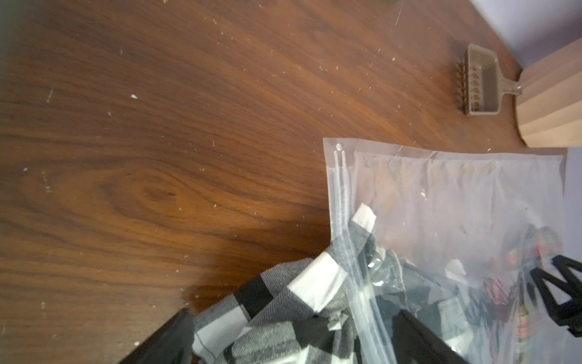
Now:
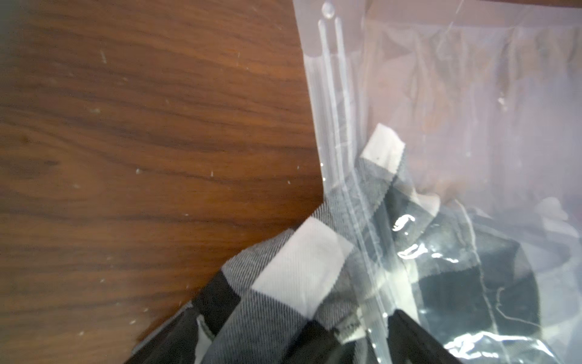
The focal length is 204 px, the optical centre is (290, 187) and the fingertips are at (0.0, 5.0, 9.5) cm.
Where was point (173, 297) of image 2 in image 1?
[215, 290]
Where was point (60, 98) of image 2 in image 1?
[187, 161]
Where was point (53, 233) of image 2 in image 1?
[159, 235]
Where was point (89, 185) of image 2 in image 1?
[187, 209]
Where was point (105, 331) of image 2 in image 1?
[169, 307]
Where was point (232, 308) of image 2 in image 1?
[267, 300]
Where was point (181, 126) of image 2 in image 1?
[244, 183]
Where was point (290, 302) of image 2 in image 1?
[307, 301]
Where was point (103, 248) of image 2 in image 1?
[184, 250]
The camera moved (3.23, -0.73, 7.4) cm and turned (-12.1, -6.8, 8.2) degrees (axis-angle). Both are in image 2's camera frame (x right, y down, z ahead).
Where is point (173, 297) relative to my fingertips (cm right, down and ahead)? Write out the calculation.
Same point in image 1: (215, 290)
Lens distortion: small
Corrected for the turn = (215, 290) rotated by (12.1, 6.8, -8.2) degrees = (257, 245)
Parallax in x = 257 - 173 = 84 px
Pixels from centre = 257 - 290 = -33 px
Depth = (focal length · move right - pixels from centre · move ahead) / parallax = (204 · 3.23 - (-33) · 7.4) / 84 = (658.92 - (-244.2)) / 84 = 903.12 / 84 = 10.8 cm
Right of the camera ≈ -6.2 cm
Down from the camera ≈ 5.5 cm
From the fingertips = (right, down, depth) - fingertips = (-6.2, 5.5, 10.8) - (0.0, 5.0, 9.5) = (-6.2, 0.5, 1.3) cm
Between the fingers? no
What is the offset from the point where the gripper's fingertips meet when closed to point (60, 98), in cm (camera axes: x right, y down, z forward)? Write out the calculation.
Same point in image 1: (187, 161)
Lens distortion: small
Corrected for the turn = (187, 161) rotated by (12.1, 6.8, -8.2) degrees = (207, 132)
Parallax in x = 207 - 60 = 147 px
Pixels from centre = 207 - 290 = -83 px
Depth = (focal length · move right - pixels from centre · move ahead) / parallax = (204 · 3.23 - (-83) · 7.4) / 147 = (658.92 - (-614.2)) / 147 = 1273.12 / 147 = 8.7 cm
Right of the camera ≈ -9.9 cm
Down from the camera ≈ -3.5 cm
From the fingertips = (right, down, depth) - fingertips = (-9.9, -3.5, 8.7) - (0.0, 5.0, 9.5) = (-9.9, -8.5, -0.8) cm
Between the fingers? no
